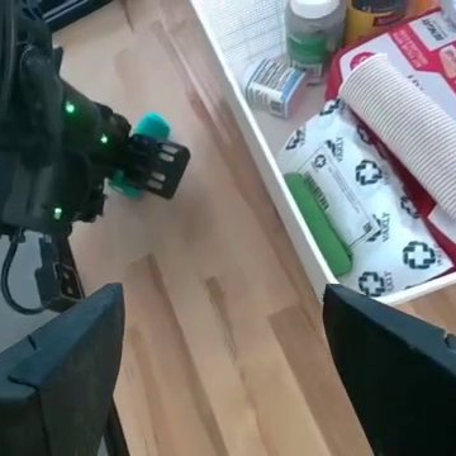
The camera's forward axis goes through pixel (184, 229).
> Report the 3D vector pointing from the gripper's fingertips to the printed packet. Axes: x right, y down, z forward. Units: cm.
(12.8, -5.2, 24.9)
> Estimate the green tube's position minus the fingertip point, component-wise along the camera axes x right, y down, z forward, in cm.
(10.2, -2.8, 25.7)
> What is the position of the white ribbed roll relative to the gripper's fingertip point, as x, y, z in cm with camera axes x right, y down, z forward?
(17.8, -10.1, 22.1)
